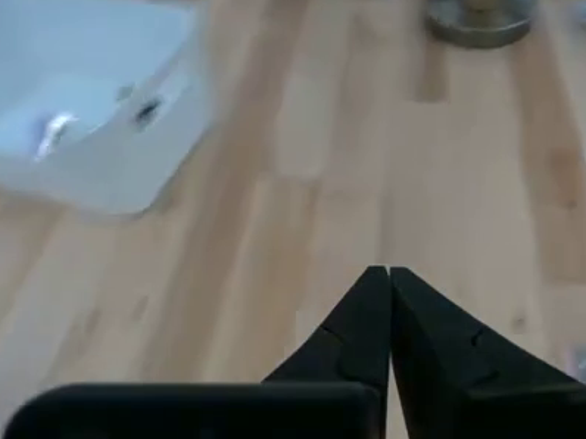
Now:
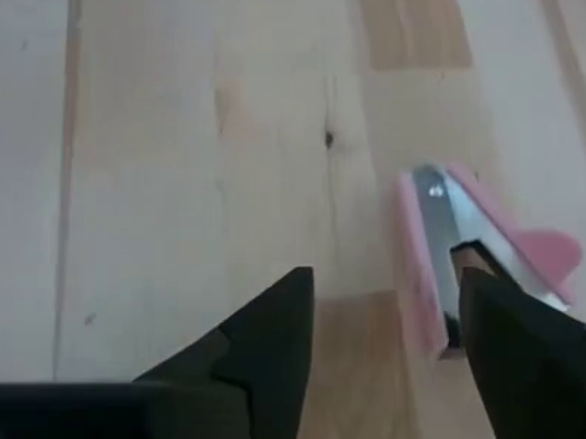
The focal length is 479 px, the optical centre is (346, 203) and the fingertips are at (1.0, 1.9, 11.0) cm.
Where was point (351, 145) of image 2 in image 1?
[532, 327]
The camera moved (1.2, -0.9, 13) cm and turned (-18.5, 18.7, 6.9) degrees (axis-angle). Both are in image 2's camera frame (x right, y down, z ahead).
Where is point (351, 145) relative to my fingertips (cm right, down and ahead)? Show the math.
Same point in image 1: (532, 327)
Lens distortion: small, but there's too little parallax to triangulate reliably
Depth ≈ 15.1 cm
Right of the camera = (x - centre x) × depth / focal length = (351 - 346) × 15.1 / 479 = 0.2 cm
Down from the camera = (y - centre y) × depth / focal length = (145 - 203) × 15.1 / 479 = -1.8 cm
Offset = (right, down, depth) - fingertips = (0.2, -1.8, 15.1) - (1.0, 1.9, 11.0) = (-0.8, -3.7, 4.1) cm
Between the fingers? no
